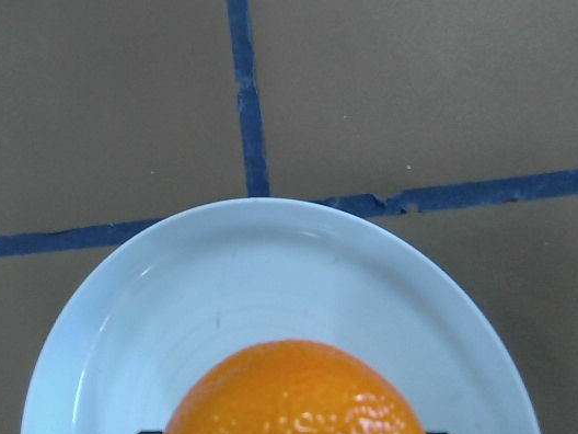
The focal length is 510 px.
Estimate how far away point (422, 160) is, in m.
0.204
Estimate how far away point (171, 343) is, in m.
0.206
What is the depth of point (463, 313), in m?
0.175
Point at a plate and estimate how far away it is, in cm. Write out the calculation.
Location: (227, 276)
Endpoints: (58, 318), (484, 318)
Apparent size = 484 − 58 = 426 px
True size ≈ 16.1 cm
Depth = focal length × true size / apparent size = 510 × 16.1 / 426 = 19.3 cm
